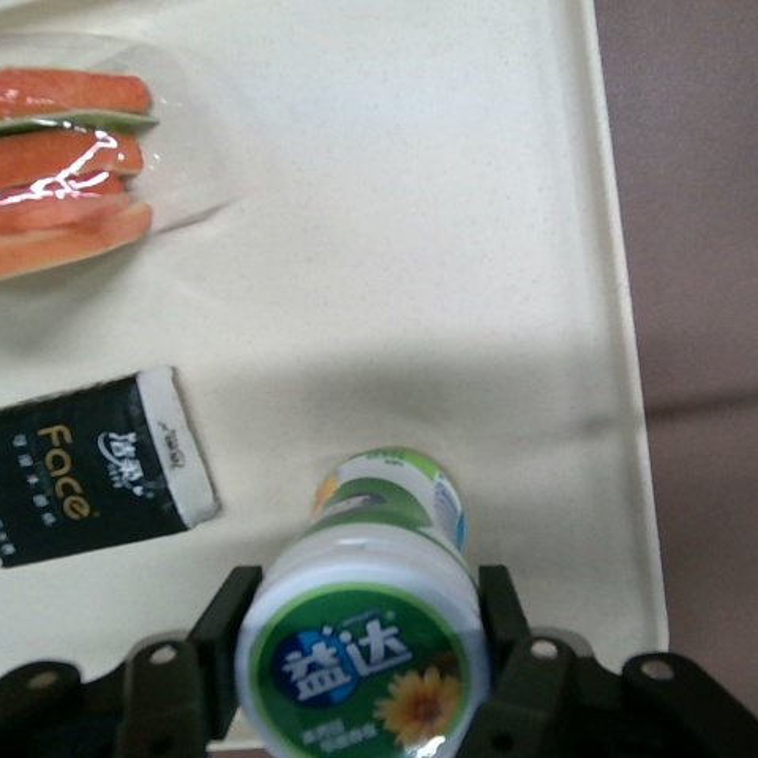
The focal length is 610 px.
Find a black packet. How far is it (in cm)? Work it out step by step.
Position in the image: (82, 465)
Edges: (63, 393), (103, 548)
Span in pixels = sqrt((103 - 63)^2 + (548 - 393)^2) = 160 px
Physical span ≈ 5.2 cm
Depth = focal length * physical span / span in pixels = 610 * 5.2 / 160 = 19.8 cm
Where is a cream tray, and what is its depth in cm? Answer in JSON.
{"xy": [422, 285], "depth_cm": 19.8}
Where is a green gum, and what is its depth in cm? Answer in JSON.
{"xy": [362, 648], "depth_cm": 12.6}
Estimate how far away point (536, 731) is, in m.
0.078
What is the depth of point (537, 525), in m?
0.208
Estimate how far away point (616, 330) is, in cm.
19.3
